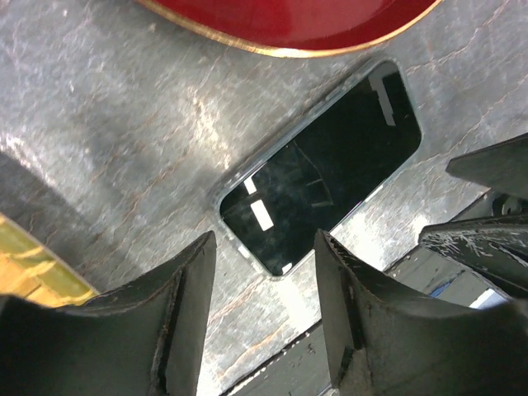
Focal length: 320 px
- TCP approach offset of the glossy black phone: 58 mm
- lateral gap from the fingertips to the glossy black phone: 34 mm right
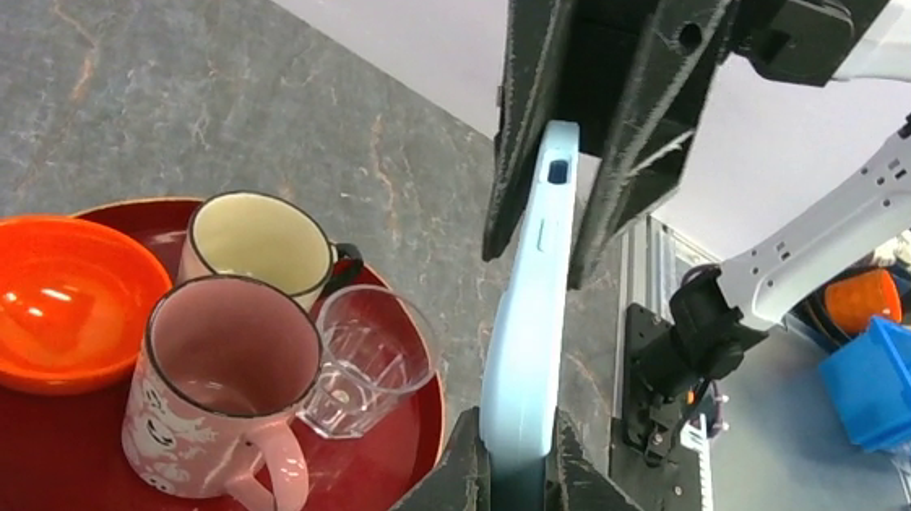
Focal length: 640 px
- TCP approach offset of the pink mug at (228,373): 149 mm
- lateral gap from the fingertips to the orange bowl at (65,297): 275 mm left
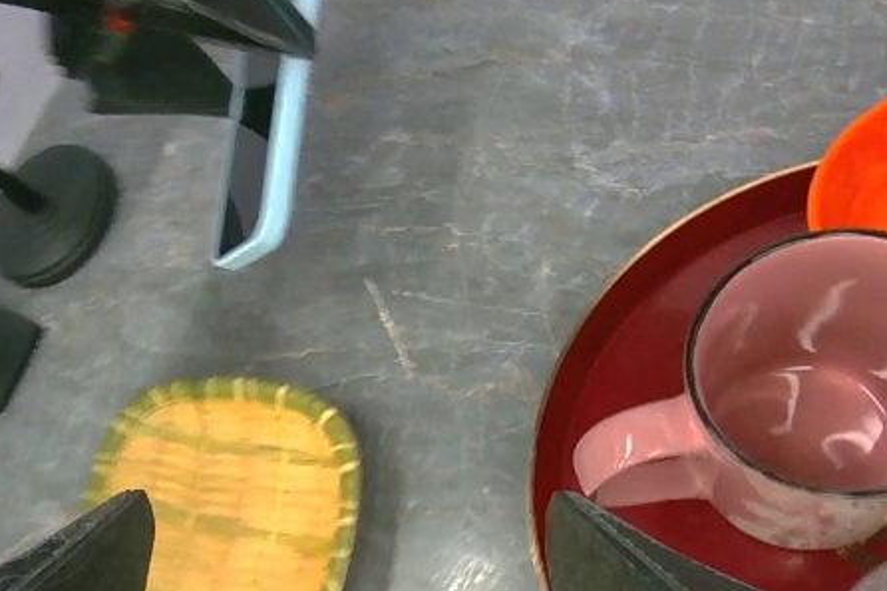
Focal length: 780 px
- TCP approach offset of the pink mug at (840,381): 129 mm
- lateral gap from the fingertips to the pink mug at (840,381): 200 mm right
